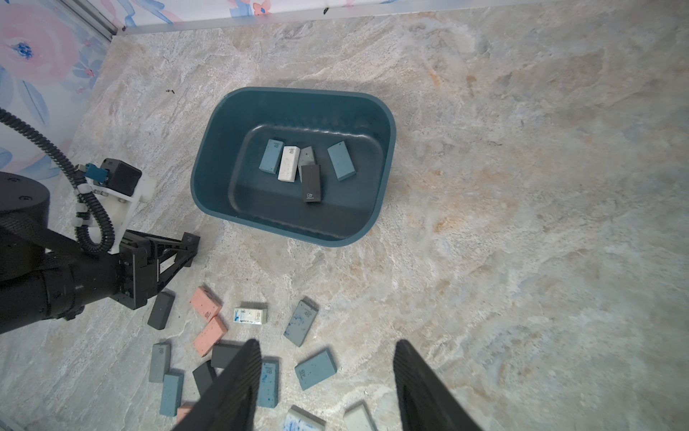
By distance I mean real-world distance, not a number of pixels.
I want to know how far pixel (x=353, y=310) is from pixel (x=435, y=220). 13.8 cm.
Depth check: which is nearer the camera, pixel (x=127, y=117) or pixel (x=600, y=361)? Pixel (x=600, y=361).
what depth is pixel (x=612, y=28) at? 27.6 cm.
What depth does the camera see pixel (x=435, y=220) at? 28.3 cm.
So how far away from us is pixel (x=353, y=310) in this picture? 28.7 cm.
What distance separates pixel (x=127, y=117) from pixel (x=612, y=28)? 74.2 cm.
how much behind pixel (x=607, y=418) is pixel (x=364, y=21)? 15.6 cm.
